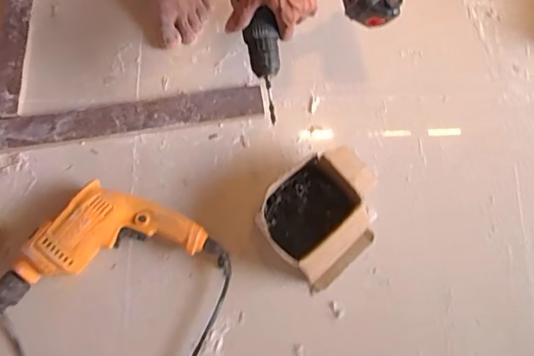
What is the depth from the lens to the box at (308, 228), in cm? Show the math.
Opposite edges: (279, 256), (368, 168)
Real span across the view ≈ 18.4 cm
Span in pixels = √((368 − 279)² + (256 − 168)²) = 125 px
Focal length ≈ 500 px
Depth = focal length × real span ÷ span in pixels = 500 × 18.4 ÷ 125 = 73.6 cm
